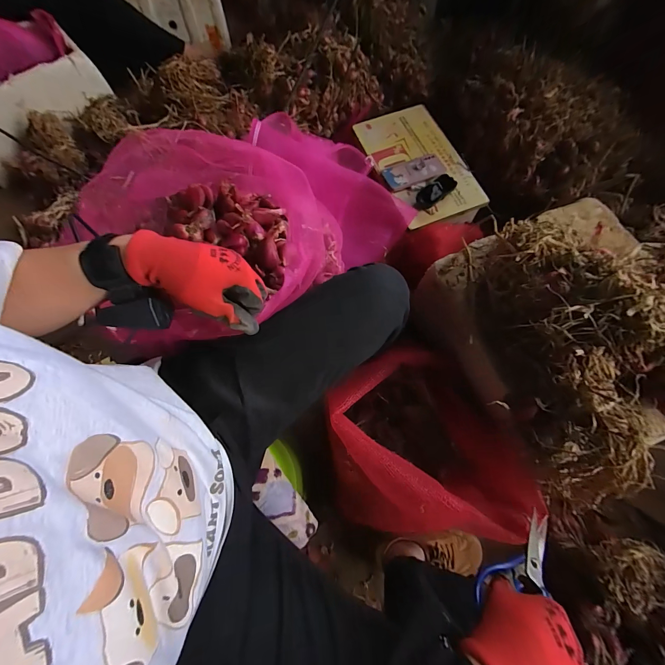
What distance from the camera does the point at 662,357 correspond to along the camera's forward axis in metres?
0.46

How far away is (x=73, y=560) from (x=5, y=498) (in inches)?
1.85

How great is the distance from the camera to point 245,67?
907 mm

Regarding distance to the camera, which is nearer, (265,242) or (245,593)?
(245,593)

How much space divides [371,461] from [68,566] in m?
0.41

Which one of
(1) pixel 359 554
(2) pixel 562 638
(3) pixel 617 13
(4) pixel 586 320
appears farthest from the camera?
(3) pixel 617 13

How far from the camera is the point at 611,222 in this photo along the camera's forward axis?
2.080 feet

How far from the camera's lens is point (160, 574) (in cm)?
23.0

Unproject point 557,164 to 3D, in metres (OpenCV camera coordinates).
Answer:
(0.640, -0.478, 0.878)

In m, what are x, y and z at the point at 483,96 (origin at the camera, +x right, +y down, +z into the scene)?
(0.440, -0.688, 0.902)

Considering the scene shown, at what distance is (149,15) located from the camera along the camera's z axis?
1111 millimetres

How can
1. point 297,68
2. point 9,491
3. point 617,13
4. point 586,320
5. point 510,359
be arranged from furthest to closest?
point 617,13
point 297,68
point 510,359
point 586,320
point 9,491

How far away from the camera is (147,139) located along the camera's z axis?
0.83 metres

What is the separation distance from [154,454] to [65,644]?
0.350ft

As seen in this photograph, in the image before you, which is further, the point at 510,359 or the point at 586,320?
the point at 510,359

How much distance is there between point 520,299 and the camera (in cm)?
48.5

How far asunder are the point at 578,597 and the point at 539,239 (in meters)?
0.73

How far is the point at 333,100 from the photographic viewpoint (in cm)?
94.1

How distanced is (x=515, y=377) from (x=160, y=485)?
527 millimetres

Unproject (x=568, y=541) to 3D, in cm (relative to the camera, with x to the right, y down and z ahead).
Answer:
(50.5, 44.7, 66.2)

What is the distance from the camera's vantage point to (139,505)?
22.8 cm

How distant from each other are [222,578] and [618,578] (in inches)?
28.27

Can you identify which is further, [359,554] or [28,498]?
[359,554]
